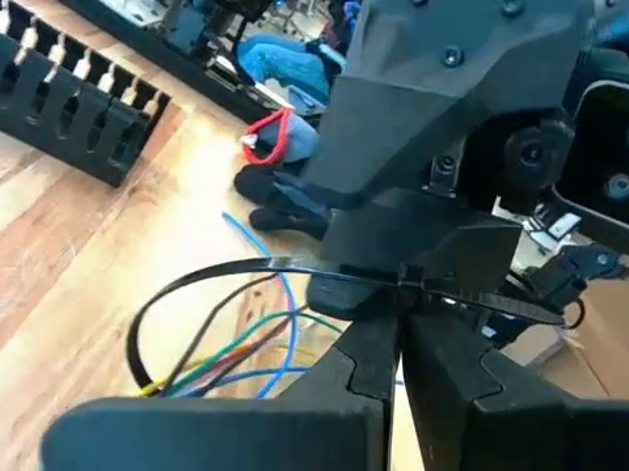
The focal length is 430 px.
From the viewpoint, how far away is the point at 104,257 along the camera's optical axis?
0.217 meters

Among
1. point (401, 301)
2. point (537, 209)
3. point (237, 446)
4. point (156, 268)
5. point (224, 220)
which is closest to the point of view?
point (237, 446)

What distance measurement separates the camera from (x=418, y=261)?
12.2 cm

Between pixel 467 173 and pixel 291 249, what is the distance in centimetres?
20.7

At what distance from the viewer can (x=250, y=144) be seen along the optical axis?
15.74 inches

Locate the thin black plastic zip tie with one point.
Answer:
[236, 267]

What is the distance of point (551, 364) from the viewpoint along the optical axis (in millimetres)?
2490

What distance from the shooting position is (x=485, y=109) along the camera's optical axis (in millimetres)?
101

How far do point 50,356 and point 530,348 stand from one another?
9.246 ft

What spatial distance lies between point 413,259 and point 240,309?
15.0 centimetres

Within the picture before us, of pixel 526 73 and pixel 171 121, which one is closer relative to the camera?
pixel 526 73

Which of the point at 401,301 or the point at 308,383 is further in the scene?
the point at 401,301

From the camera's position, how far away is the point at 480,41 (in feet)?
0.323

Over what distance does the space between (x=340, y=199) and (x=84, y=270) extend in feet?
0.544

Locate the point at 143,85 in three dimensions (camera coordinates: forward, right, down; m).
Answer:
(0.277, -0.107, -0.094)

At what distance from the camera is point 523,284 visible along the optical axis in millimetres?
625

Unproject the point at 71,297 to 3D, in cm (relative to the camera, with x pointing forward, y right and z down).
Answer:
(19.0, -10.3, 2.7)

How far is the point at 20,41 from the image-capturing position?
0.861 ft
